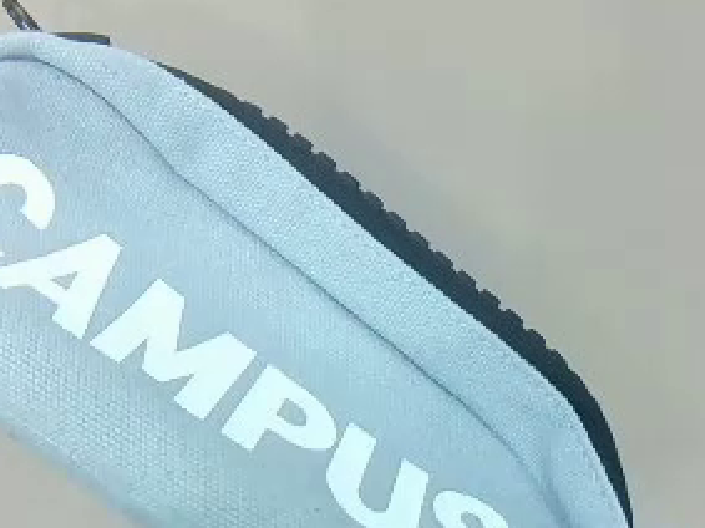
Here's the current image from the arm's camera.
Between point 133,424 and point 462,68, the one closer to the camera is point 133,424.
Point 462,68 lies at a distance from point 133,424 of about 16.7 cm.
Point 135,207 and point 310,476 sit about 7.6 cm from each other.
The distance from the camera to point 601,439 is 21.7 cm.
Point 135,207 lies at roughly 20.5 cm from the camera.
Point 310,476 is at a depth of 17.6 cm.
